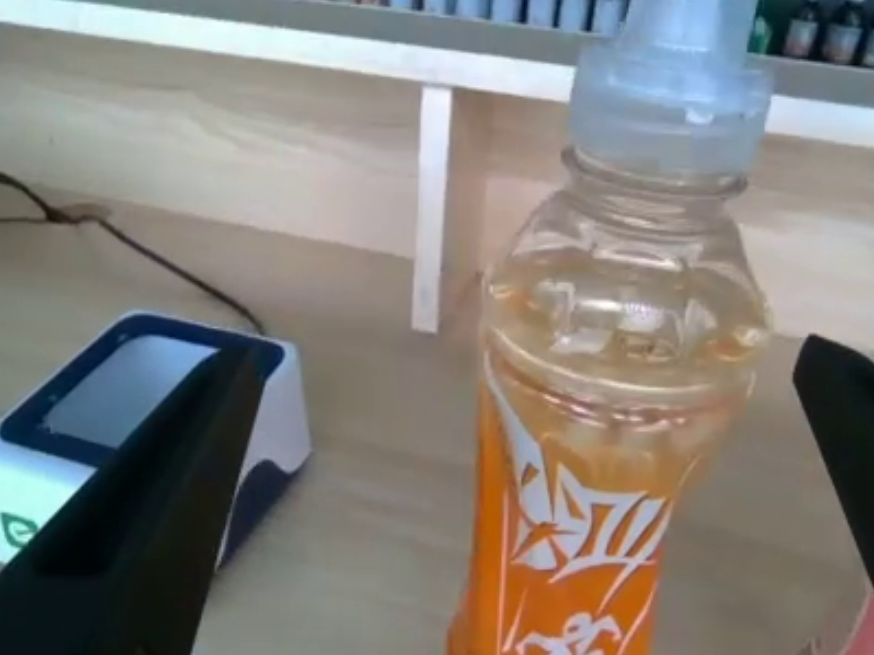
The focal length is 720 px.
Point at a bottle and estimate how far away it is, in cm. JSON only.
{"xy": [623, 316], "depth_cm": 14.2}
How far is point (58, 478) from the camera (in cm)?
26.3
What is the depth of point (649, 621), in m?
0.212
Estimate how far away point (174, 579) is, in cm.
8.5
